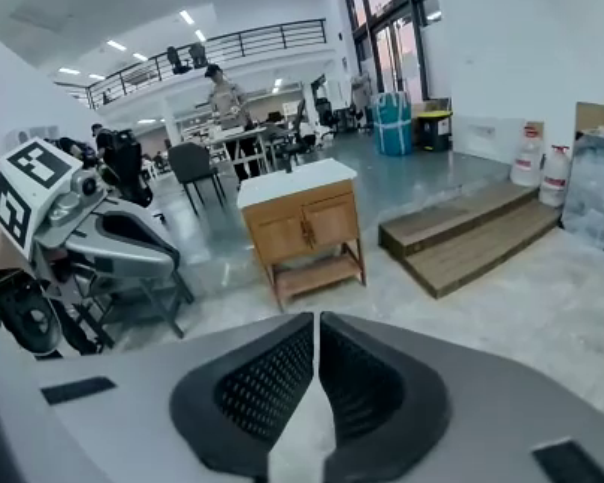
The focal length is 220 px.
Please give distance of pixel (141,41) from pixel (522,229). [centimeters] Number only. 900.0
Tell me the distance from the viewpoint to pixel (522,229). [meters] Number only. 1.270
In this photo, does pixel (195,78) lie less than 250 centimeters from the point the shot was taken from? no
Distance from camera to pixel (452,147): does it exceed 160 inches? no
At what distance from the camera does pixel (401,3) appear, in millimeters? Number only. 2433
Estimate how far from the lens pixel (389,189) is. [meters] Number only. 1.979
